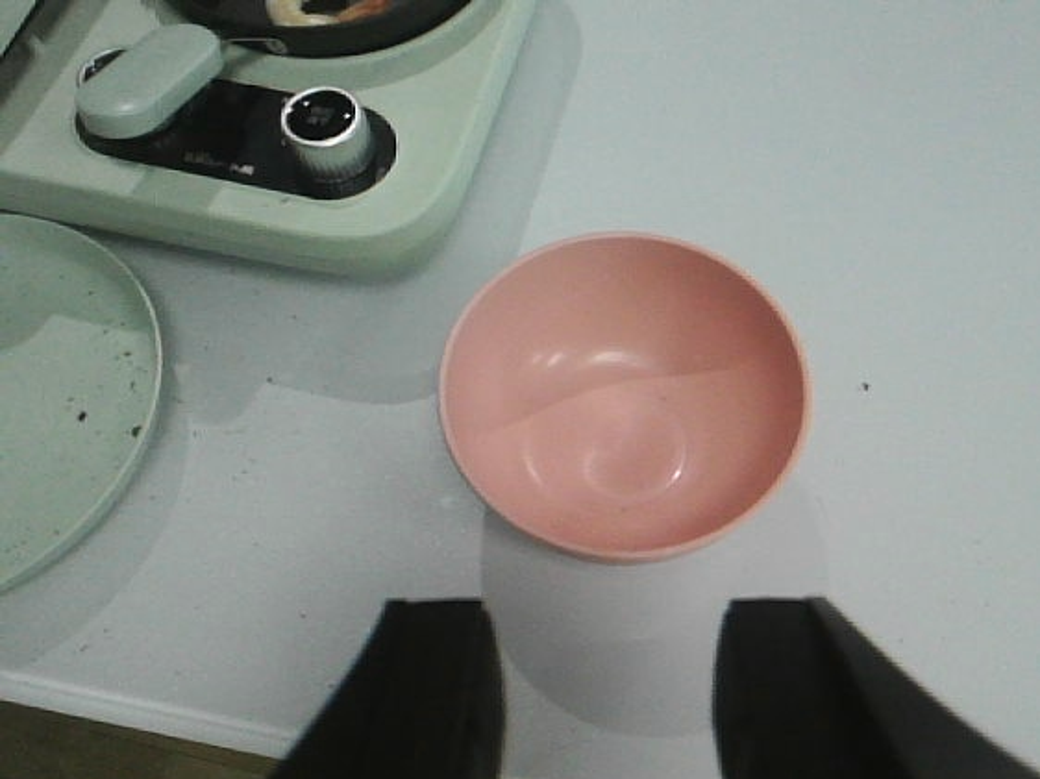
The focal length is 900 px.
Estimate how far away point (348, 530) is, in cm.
35.2
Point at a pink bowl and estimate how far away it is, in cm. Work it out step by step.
Location: (626, 383)
Edges: (502, 514), (743, 273)
Size in the image = √((743 − 502)² + (514 − 273)²) = 341 px
Real size ≈ 12.9 cm
Distance from the camera = focal length × real size / size in the image = 900 × 12.9 / 341 = 34.0 cm
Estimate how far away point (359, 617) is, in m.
0.337
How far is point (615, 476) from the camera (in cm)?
35.3
